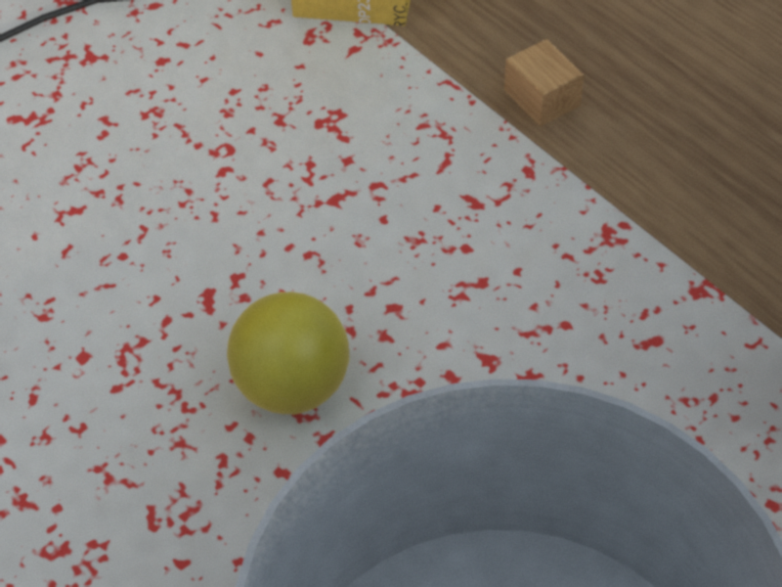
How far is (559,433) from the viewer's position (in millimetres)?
597

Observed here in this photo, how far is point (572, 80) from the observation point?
0.800 m

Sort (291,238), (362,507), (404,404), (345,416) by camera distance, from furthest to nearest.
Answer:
(291,238) → (345,416) → (362,507) → (404,404)

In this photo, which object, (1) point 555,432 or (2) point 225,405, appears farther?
(2) point 225,405

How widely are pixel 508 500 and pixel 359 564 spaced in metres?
0.070

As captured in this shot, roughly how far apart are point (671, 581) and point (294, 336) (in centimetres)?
19.4

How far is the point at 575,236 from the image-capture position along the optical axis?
76.8 centimetres

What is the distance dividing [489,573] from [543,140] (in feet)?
0.856

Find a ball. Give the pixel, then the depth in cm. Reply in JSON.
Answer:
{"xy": [287, 352], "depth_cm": 66.5}

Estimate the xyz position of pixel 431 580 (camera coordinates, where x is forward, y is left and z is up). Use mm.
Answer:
(649, -18, -124)

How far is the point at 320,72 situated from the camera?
844 mm

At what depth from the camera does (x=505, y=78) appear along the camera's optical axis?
2.696ft

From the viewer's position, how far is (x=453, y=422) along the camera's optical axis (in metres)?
0.593

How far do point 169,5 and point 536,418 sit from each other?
408 millimetres

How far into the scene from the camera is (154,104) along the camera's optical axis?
32.75 inches

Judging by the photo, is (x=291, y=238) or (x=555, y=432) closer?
(x=555, y=432)

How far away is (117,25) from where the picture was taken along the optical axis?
871mm

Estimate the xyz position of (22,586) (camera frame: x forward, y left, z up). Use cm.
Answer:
(65.6, 16.1, -12.8)
